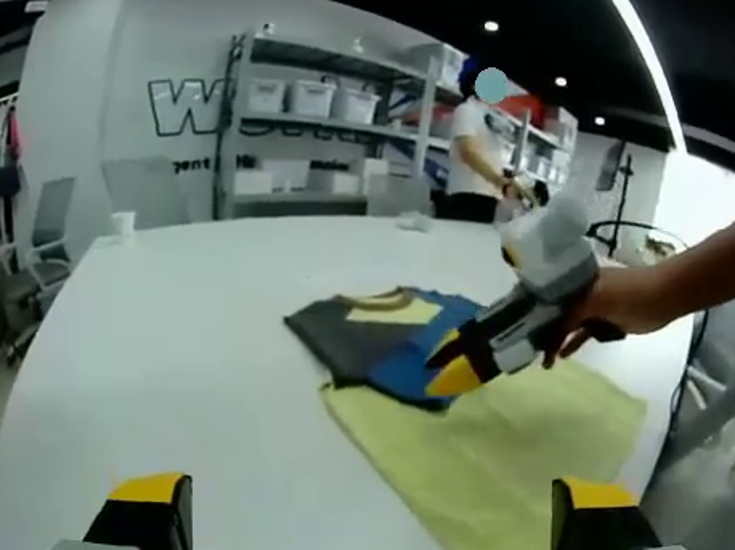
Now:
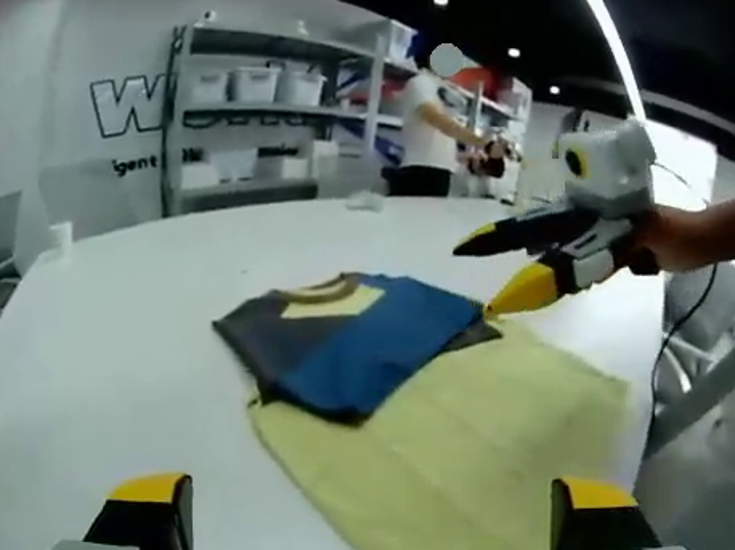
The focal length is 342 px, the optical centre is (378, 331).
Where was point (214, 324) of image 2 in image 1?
[285, 319]
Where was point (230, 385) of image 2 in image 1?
[302, 372]
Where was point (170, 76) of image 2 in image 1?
[229, 82]
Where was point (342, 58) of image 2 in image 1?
[395, 78]
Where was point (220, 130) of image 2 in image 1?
[275, 140]
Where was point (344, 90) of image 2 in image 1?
[396, 110]
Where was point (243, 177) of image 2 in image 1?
[295, 187]
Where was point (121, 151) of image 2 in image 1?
[175, 151]
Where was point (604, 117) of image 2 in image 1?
[647, 151]
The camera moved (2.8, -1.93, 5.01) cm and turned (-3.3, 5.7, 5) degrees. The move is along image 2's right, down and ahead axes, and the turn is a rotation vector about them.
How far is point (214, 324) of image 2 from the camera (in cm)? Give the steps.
Match in image 1: (285, 319)
Lens distortion: too large to triangulate
Estimated depth ≈ 36.8 cm
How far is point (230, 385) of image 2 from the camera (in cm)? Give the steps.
Match in image 1: (302, 372)
Lens distortion: too large to triangulate
Estimated depth ≈ 29.1 cm
